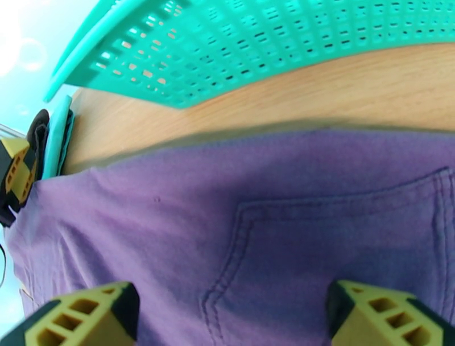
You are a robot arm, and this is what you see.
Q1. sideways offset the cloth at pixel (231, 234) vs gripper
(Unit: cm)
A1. Left 0.4 cm.

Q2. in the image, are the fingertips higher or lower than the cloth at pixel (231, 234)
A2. Lower.

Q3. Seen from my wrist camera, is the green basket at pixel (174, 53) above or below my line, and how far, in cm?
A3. Up 9.2 cm.

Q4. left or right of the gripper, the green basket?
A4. Left.

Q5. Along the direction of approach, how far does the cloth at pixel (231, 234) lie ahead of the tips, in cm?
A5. 4.1 cm.

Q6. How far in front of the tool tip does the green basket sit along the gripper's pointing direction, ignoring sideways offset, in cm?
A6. 6.3 cm.

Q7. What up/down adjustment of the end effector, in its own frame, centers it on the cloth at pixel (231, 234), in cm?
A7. Up 0.1 cm.

